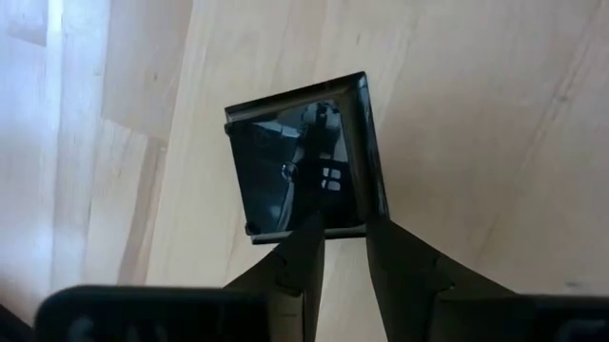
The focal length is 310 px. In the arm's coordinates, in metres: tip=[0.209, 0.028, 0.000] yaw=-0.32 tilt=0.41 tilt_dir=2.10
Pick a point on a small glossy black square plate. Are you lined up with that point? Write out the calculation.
Small glossy black square plate: pixel (301, 131)
Going straight down, the gripper lands at: (335, 227)
Offset right in the picture: about -0.017 m
Offset up in the picture: about 0.034 m
Picture right, in the arm's axes = (cos(yaw), sin(yaw)) = (cos(-0.32), sin(-0.32)) = (0.949, -0.315)
Picture up, in the arm's axes = (-sin(yaw), cos(yaw)) = (0.315, 0.949)
Move = offset right * picture right + offset up * picture up = -0.017 * (0.949, -0.315) + 0.034 * (0.315, 0.949) = (-0.005, 0.038) m
Goal = tip + move = (0.209, 0.028) + (-0.005, 0.038) = (0.204, 0.066) m
Distance to move = sqrt((-0.005)^2 + 0.038^2) = 0.038 m
Lined up (within 0.02 m)? 0.038 >= 0.02, so no
